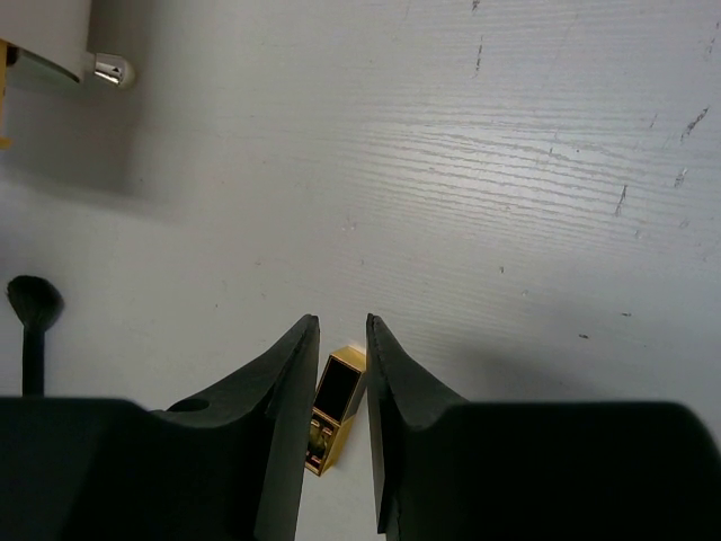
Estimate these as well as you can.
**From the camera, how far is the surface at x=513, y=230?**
9.2 inches

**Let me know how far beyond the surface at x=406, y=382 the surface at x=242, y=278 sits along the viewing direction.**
8.6 inches

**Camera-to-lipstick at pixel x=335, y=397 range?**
10.2 inches

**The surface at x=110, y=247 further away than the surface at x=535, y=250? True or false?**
true

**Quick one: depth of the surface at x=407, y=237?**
10.1 inches

